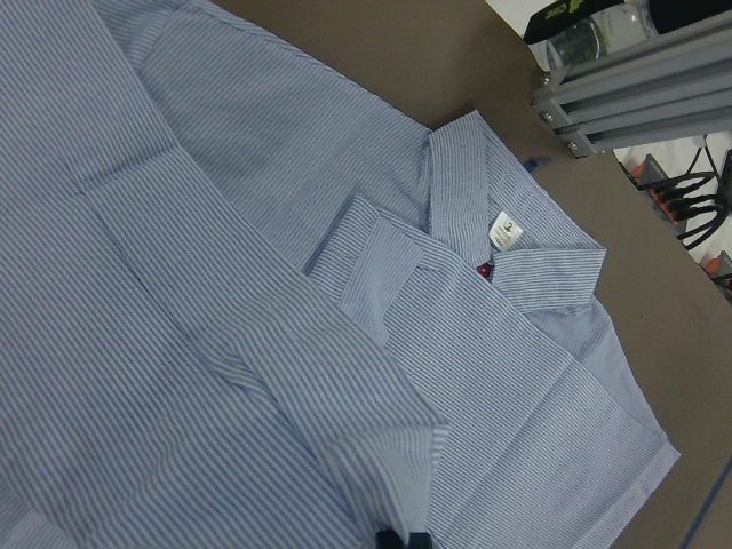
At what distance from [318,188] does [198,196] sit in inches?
3.49

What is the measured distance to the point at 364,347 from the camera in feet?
0.767

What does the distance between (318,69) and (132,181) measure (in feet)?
0.454

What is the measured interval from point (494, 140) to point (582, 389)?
22.4 cm

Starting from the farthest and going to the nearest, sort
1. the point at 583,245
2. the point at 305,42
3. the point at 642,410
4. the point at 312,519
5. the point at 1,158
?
the point at 642,410 > the point at 583,245 > the point at 305,42 > the point at 1,158 > the point at 312,519

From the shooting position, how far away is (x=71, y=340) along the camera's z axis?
10.02 inches

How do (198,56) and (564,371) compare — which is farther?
(564,371)

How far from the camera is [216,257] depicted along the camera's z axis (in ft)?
0.891

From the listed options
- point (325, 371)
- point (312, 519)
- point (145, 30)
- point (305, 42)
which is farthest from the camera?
point (305, 42)

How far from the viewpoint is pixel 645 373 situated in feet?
1.590

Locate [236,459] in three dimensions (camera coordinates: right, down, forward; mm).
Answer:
(-54, 76, 222)

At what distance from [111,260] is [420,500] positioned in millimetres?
193

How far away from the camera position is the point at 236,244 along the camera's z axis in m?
0.274

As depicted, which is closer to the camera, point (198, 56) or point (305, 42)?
point (198, 56)

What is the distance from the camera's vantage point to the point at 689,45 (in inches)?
11.46

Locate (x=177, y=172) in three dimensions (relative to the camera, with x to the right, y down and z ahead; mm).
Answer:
(-101, -57, 285)

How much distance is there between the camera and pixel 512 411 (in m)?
0.425

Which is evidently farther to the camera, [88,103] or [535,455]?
[535,455]

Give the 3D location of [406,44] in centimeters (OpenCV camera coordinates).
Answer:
(2.8, -16.1, 36.6)

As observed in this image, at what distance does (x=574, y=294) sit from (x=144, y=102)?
1.106ft

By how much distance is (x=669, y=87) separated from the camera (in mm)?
315

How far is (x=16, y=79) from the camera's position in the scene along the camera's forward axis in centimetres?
26.8

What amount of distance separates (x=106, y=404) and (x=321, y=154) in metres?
0.194
